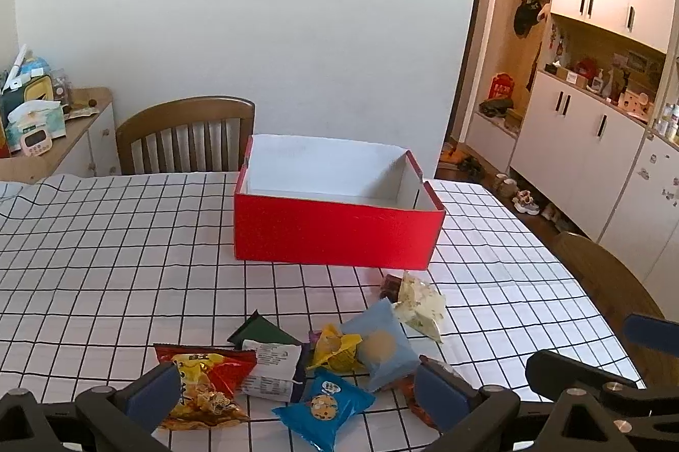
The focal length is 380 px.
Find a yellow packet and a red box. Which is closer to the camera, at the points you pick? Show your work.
Yellow packet: at (334, 349), depth ≈ 38.0 cm
Red box: at (363, 218), depth ≈ 47.8 cm
Depths: 38.0 < 47.8
Answer: yellow packet
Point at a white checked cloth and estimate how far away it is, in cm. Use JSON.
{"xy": [50, 287], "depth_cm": 45.5}
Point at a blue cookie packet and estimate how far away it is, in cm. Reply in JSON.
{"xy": [331, 401], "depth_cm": 33.4}
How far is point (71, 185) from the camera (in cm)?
65.7
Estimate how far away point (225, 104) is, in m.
1.070
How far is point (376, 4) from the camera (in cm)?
104.5
